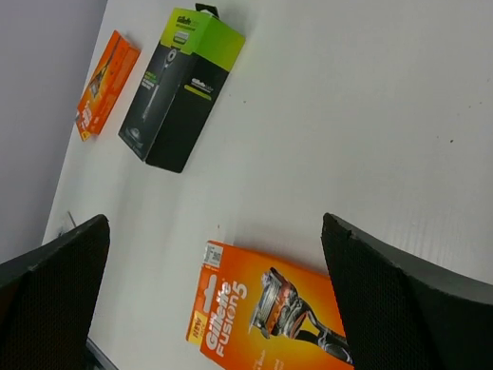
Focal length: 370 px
Operator: Along the tool's pointing axis, how far past the tip is the box at pixel (265, 318) (meters)? Reply in plain English.
Robot: Something like 0.020 m.
Operator: Is the box at pixel (265, 318) rightward of where the gripper currently is? True or false?
Robot: True
